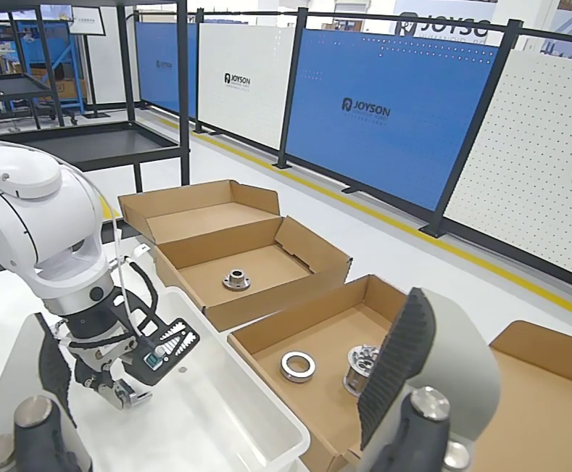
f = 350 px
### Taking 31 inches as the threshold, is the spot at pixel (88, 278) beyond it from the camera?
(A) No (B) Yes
A

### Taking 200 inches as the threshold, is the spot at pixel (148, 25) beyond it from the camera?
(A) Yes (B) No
B

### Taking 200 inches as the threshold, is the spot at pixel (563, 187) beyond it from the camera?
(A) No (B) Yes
A

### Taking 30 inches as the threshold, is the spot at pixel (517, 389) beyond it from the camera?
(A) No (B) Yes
A

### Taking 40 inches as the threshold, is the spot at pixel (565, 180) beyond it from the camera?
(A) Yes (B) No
A

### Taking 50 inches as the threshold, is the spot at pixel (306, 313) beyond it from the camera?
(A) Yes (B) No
B

